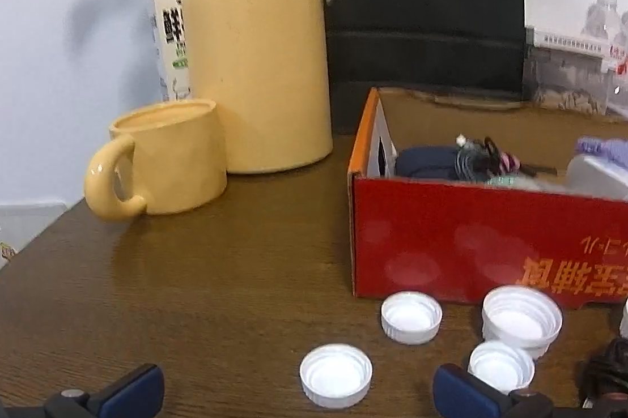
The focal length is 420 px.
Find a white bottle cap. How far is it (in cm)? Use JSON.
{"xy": [335, 374], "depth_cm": 17.3}
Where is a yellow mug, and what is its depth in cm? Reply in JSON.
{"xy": [165, 152], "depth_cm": 30.6}
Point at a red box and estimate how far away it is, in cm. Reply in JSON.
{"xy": [451, 241], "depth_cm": 19.1}
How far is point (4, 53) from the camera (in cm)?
62.4
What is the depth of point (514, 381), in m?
0.156
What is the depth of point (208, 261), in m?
0.272
